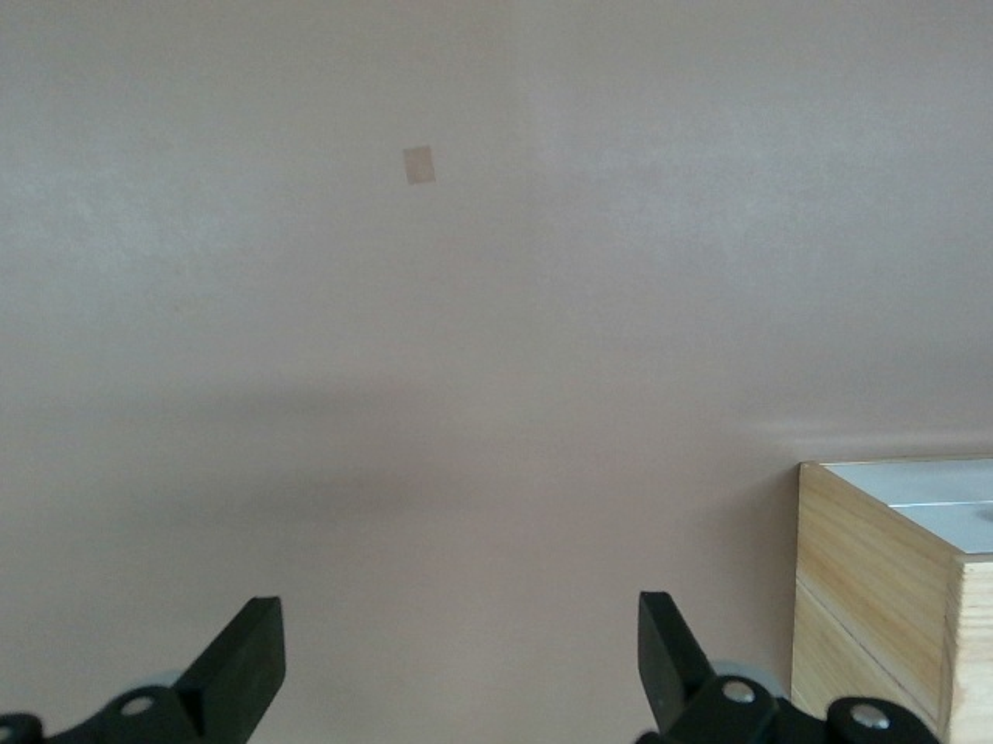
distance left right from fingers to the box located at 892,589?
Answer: right 29 centimeters
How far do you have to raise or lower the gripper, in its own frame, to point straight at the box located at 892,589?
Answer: down 11 centimeters
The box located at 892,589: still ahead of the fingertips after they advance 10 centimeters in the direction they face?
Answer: yes
